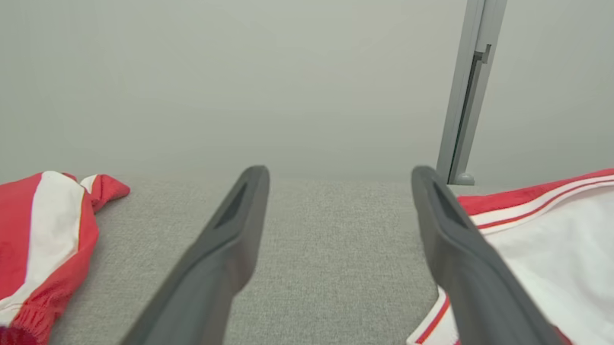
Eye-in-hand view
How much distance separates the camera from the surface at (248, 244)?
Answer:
about 8.7 cm
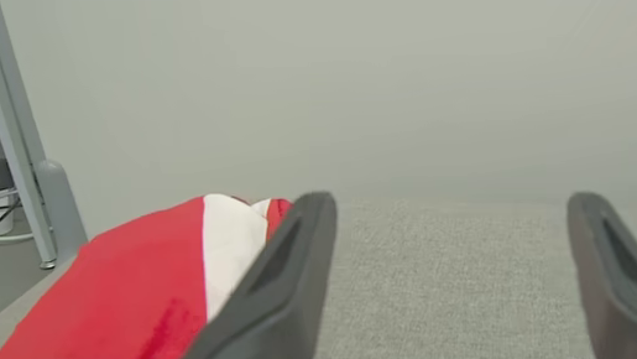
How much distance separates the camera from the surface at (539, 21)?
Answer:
about 61.9 cm
